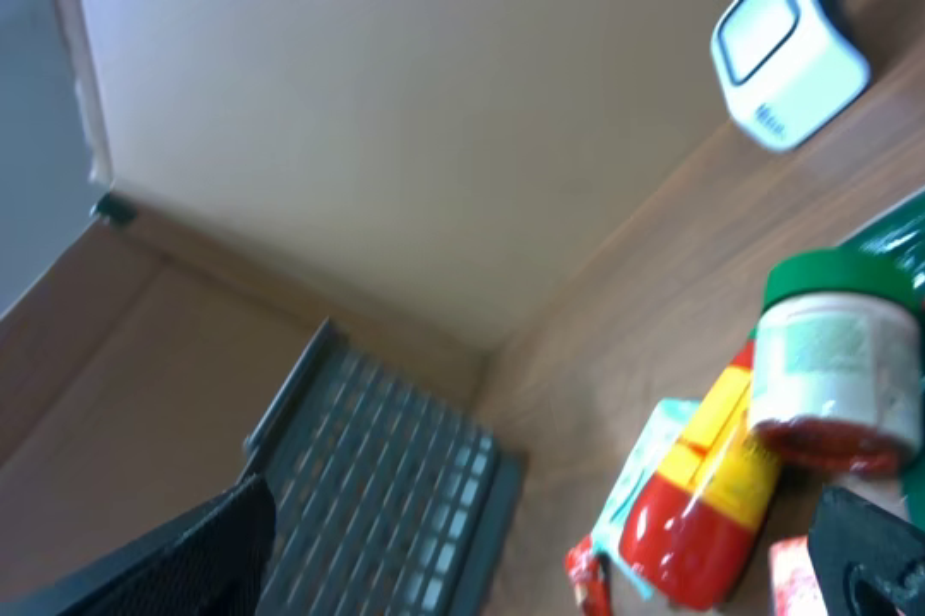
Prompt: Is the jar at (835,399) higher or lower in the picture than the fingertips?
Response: higher

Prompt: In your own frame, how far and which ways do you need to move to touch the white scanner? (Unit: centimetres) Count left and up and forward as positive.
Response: (-18.1, 6.0, 36.9)

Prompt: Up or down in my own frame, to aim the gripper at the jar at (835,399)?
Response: down

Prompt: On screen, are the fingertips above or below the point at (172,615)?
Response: above

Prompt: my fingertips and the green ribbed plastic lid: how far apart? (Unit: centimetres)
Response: 19.9

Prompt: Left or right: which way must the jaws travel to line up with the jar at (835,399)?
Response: right

